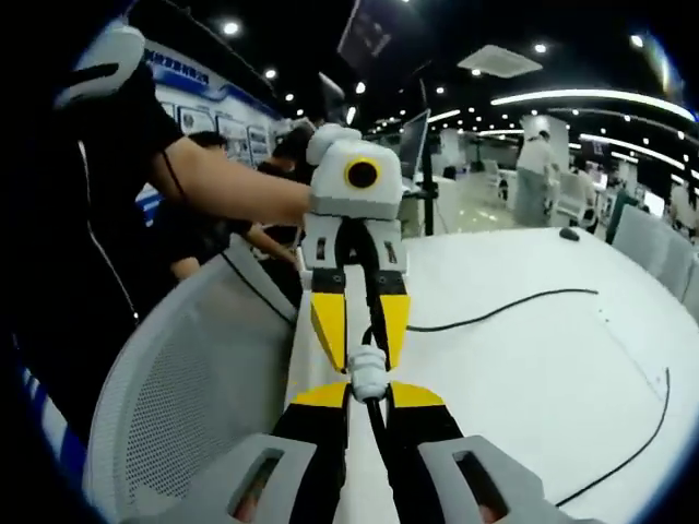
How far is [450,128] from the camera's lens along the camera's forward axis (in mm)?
4470

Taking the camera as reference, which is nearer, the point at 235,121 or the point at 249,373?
the point at 249,373

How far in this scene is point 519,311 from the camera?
35.7cm

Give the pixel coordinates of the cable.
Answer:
[377,421]

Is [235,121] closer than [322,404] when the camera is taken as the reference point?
No

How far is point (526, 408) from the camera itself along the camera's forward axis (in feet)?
0.639

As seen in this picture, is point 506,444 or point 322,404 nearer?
point 322,404

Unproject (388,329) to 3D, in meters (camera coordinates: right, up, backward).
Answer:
(0.019, -0.036, -0.140)

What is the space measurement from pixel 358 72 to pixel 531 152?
3.215m

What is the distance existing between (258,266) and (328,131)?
272mm

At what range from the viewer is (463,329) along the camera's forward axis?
1.120 ft

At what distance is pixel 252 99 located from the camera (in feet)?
9.283

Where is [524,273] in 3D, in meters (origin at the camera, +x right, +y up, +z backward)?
(0.414, -0.004, -0.468)

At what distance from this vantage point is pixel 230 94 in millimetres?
2301

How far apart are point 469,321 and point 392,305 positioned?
0.266 metres

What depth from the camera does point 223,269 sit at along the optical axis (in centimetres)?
30.0

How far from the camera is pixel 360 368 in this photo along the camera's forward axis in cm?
11.3

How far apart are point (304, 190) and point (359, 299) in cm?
23.3
